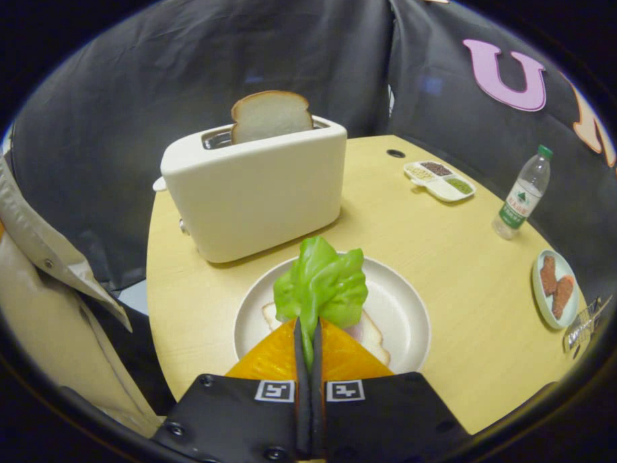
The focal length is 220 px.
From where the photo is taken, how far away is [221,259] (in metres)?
0.270

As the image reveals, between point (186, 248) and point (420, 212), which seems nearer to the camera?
point (186, 248)

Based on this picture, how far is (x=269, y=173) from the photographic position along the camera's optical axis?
214mm

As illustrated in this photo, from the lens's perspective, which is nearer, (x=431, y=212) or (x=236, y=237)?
(x=236, y=237)

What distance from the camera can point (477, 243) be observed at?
307 mm

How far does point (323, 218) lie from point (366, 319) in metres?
0.169

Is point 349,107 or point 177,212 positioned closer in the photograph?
point 177,212

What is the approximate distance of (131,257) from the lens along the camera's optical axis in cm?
82.5

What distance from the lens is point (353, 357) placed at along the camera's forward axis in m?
0.087

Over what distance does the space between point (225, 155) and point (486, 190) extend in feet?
2.020

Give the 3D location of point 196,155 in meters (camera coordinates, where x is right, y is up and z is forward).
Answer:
(-0.103, 0.081, 0.173)

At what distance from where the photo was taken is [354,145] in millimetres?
588

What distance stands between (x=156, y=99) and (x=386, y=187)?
733 millimetres

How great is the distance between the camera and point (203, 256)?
0.266 m

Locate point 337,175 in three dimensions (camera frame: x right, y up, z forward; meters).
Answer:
(0.035, 0.080, 0.263)

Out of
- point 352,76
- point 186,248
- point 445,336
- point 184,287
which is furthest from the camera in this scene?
point 352,76

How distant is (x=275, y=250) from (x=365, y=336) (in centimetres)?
17.7

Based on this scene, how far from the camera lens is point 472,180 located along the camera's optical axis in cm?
47.8

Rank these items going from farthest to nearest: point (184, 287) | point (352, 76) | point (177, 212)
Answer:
point (352, 76)
point (177, 212)
point (184, 287)

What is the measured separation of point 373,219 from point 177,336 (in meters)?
0.347

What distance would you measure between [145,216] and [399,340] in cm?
95.8

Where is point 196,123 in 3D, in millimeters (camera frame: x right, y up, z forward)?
(-367, 408, 573)

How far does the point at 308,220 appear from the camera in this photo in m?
0.294
